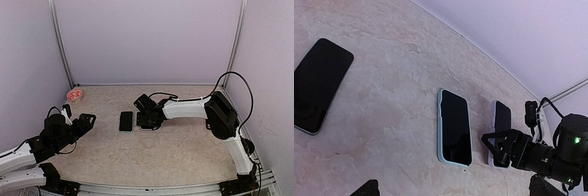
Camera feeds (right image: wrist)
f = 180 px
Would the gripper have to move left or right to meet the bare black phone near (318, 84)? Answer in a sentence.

With respect to the fingers, the bare black phone near (318, 84) is located on the left.

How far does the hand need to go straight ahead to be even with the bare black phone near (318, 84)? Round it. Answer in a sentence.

The along-axis distance from the fingertips to the bare black phone near (318, 84) works out to 12 centimeters.

